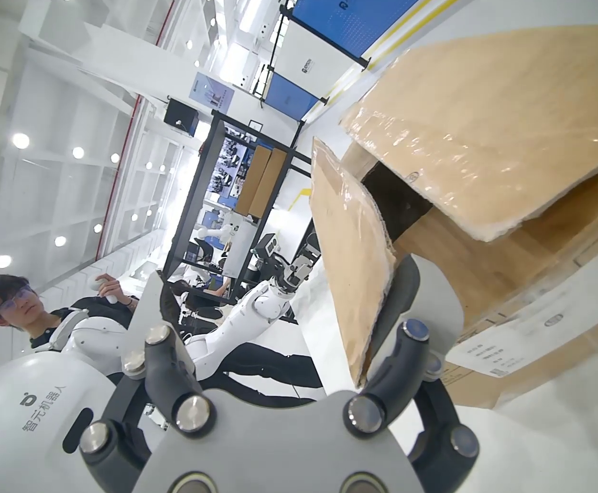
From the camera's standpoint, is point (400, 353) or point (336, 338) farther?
point (336, 338)

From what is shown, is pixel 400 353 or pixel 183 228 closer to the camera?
pixel 400 353

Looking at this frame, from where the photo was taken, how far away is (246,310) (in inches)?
25.02

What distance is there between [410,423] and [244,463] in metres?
0.322

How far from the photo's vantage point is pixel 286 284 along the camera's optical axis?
56.5cm

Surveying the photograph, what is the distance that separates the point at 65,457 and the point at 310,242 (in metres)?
0.541

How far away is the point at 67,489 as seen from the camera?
24.8cm

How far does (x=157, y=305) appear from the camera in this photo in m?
0.093

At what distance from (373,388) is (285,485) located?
3.0 cm

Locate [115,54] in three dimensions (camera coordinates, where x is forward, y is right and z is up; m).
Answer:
(3.101, -2.722, 2.858)

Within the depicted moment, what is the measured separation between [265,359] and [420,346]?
3.266 ft

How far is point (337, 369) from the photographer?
1.441 ft

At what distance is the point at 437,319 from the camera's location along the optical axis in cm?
7.7

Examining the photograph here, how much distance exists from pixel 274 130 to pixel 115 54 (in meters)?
2.593

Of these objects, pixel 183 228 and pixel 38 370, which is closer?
pixel 38 370

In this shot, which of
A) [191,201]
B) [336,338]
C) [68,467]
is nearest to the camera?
[68,467]

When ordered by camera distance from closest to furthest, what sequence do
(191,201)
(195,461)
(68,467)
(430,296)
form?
(195,461) < (430,296) < (68,467) < (191,201)

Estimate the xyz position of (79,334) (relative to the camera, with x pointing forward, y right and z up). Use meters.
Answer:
(0.452, -0.461, -0.187)

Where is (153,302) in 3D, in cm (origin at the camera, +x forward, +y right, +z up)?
(9.4, -6.1, -2.4)

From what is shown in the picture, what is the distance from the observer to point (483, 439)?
0.709 feet

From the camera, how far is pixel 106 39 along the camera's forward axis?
301.4cm

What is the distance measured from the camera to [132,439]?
2.48 inches

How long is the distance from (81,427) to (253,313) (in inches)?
15.33
